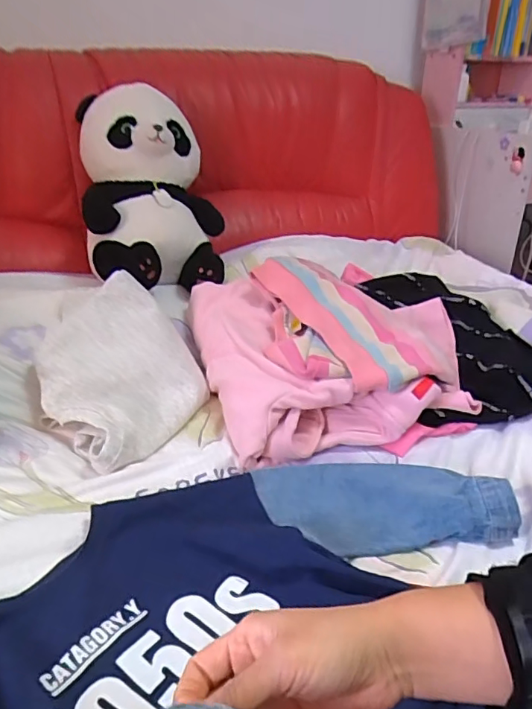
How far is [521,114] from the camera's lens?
1.721 meters

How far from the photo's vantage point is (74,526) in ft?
1.921

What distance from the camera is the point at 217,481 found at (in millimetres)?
638

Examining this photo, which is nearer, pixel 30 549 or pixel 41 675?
pixel 41 675

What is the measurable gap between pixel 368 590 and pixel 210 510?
0.628 feet

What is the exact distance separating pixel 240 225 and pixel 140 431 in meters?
0.678

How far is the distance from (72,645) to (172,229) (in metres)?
0.739

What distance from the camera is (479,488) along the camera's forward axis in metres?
0.593

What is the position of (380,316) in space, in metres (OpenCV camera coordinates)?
(0.185, -0.062, 0.839)

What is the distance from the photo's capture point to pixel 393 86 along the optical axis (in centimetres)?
144.8

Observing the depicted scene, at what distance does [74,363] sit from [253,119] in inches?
35.59

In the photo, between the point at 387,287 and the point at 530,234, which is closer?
the point at 387,287

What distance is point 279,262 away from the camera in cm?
88.6

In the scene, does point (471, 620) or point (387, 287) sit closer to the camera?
point (471, 620)

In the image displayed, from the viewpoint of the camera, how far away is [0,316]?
87.3 centimetres

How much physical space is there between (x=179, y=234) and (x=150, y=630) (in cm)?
72.6

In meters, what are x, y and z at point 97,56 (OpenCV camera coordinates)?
(-0.366, -0.647, 1.125)

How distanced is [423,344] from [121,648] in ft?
1.804

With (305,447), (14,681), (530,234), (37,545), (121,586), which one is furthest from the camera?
(530,234)

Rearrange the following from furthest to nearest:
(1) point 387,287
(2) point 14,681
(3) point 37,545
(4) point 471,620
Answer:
(1) point 387,287
(3) point 37,545
(2) point 14,681
(4) point 471,620

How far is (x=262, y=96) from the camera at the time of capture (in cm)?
132.7

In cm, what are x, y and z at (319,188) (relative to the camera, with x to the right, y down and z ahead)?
(17.3, -54.1, 168.5)

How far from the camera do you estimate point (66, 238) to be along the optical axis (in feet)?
3.633
